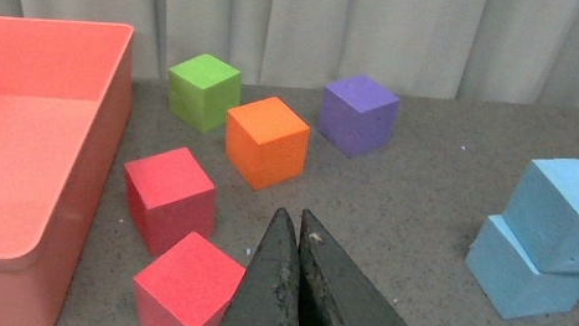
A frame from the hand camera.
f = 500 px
Input: I'm curious how wide the purple cube at <358, 110> is. A rough figure will do.
Output: 9 cm
Input: The purple cube at <358, 110> and the marked blue block at <518, 290>: distance? A rough figure will do.
Output: 22 cm
Input: Which is closer to where the photo was taken from, the marked blue block at <518, 290> or the purple cube at <358, 110>?
Output: the marked blue block
